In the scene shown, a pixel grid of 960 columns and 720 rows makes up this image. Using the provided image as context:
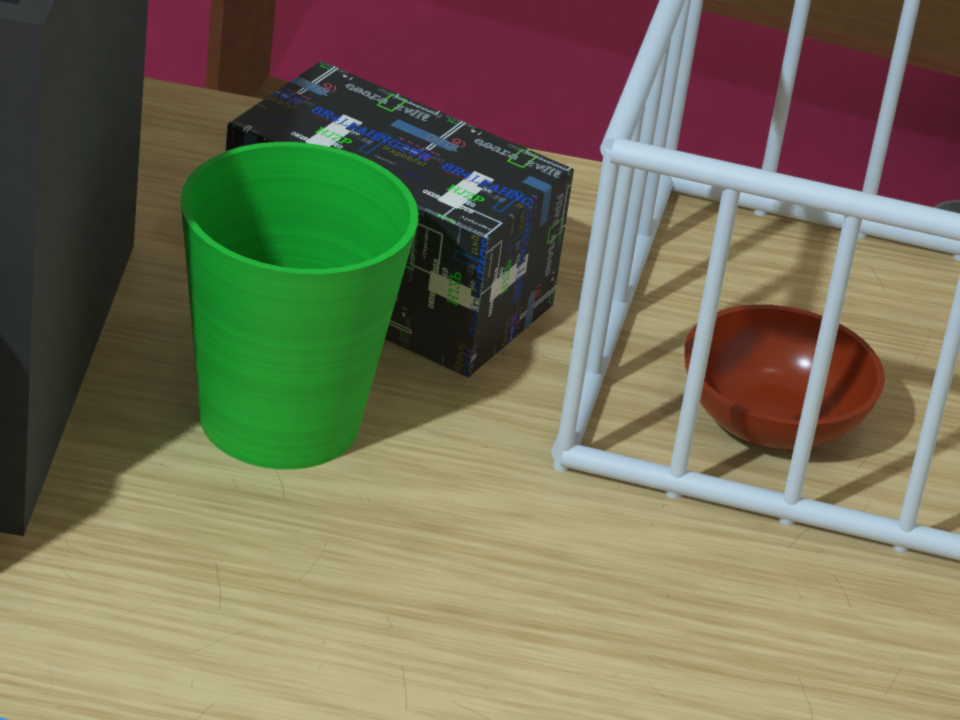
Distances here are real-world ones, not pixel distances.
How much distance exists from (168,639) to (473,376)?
0.21m

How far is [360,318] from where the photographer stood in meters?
1.18

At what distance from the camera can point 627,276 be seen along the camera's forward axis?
131.2 cm

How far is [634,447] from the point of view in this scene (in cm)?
125.6

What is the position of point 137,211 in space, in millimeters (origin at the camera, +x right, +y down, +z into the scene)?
(-148, -64, 1353)

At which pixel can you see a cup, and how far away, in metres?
(284, 322), 1.165 metres

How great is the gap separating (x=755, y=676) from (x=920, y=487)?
0.11 meters

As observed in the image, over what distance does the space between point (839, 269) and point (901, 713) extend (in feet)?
0.54

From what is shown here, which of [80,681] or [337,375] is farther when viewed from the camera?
[337,375]

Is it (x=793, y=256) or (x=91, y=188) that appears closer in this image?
(x=91, y=188)

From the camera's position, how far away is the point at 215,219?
3.984ft

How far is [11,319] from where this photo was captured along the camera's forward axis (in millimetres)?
1112

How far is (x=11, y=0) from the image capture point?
1.26m

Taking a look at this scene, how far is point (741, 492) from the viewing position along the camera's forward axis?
1223mm

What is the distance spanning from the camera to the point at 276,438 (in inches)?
47.52

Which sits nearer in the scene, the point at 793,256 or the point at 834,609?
the point at 834,609

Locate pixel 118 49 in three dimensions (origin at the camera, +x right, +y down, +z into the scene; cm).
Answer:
(-13.9, -12.0, 120.6)

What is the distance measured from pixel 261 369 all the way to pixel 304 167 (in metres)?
0.09
